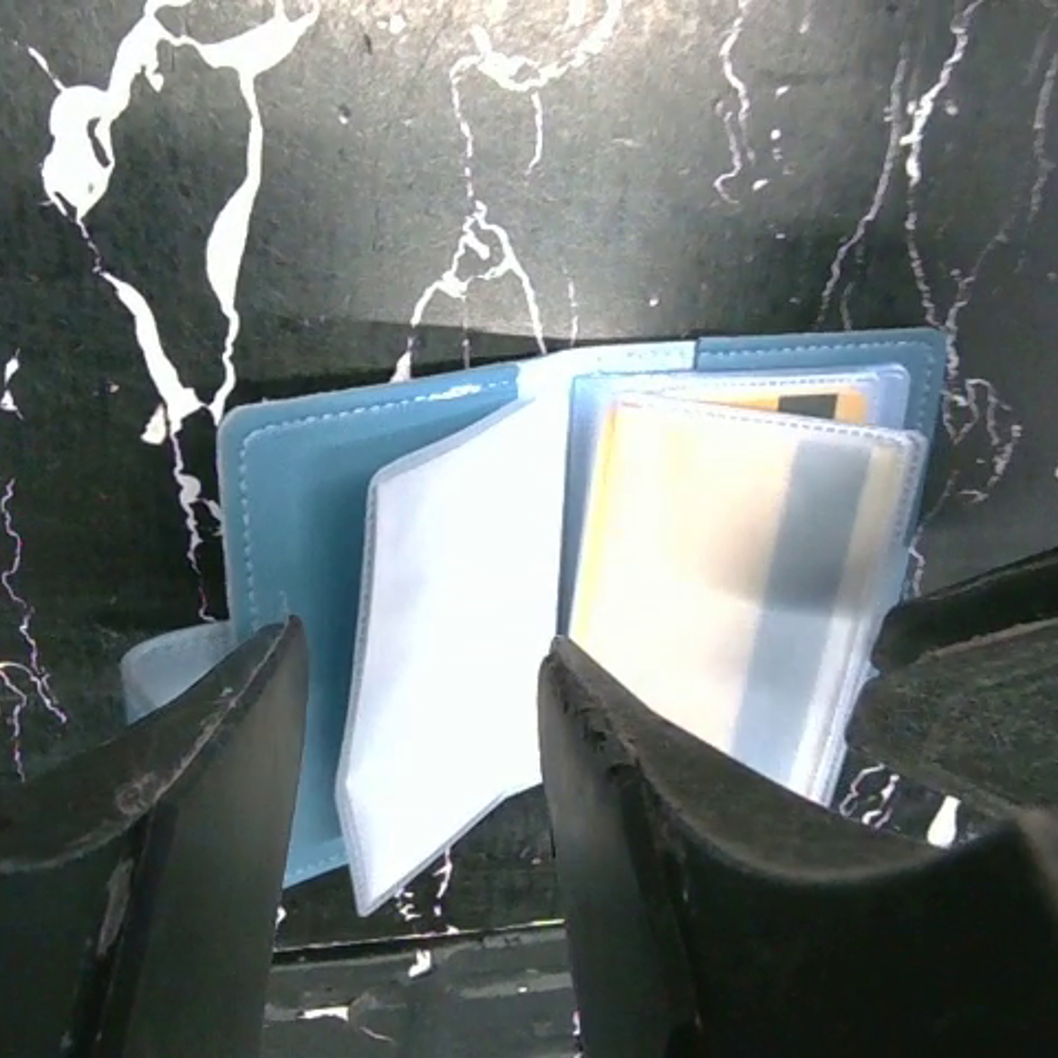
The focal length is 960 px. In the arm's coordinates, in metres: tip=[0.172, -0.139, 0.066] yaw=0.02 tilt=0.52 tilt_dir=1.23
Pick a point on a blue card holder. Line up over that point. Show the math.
Blue card holder: pixel (307, 446)
Going straight down, the gripper lands at: (392, 592)
Error right in the image ~ -0.013 m
Error up in the image ~ 0.025 m
Image right, in the arm's axes = (cos(yaw), sin(yaw)) = (cos(0.02), sin(0.02)) = (1.000, 0.020)
Image up, in the arm's axes = (-sin(yaw), cos(yaw)) = (-0.020, 1.000)
Move = error right * image right + error up * image up = -0.013 * (1.000, 0.020) + 0.025 * (-0.020, 1.000) = (-0.013, 0.025) m
Goal = tip + move = (0.172, -0.139) + (-0.013, 0.025) = (0.159, -0.114) m
Length of the move = sqrt((-0.013)**2 + 0.025**2) = 0.028 m
Lined up already (within 0.02 m)? 0.028 >= 0.02, so no
